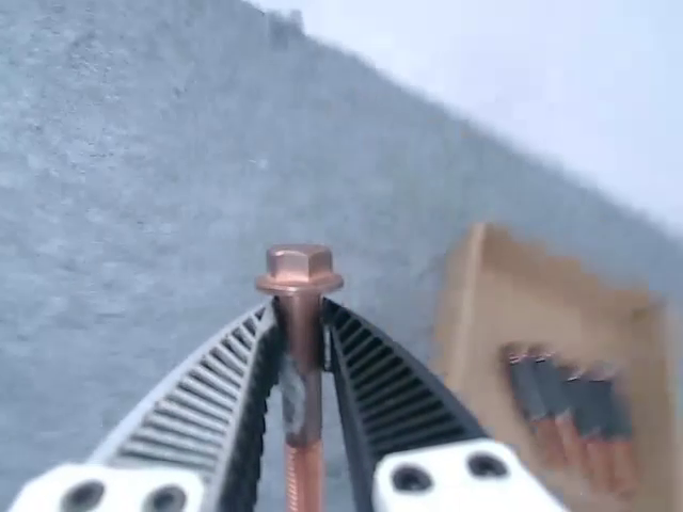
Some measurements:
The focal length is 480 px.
<question>dist the copper bolt at (300, 320) to point (90, 435)? Tell me briefly.</question>
<answer>roughly 16 centimeters</answer>
<question>How far is the copper bolt at (300, 320) from me, looking through this camera? Tell me briefly.</question>
<answer>The camera is 12 centimeters from the copper bolt at (300, 320).</answer>
<question>Distance of point (571, 333) from the lens? Tell me briefly.</question>
<answer>About 33 centimeters.</answer>
<question>I'd like the distance from the camera to point (362, 301). Tell me briefly.</question>
<answer>I'd estimate 30 centimeters.</answer>
<question>please estimate depth for point (275, 286)
Tell me briefly.</question>
<answer>Point (275, 286) sits about 11 centimeters away.</answer>
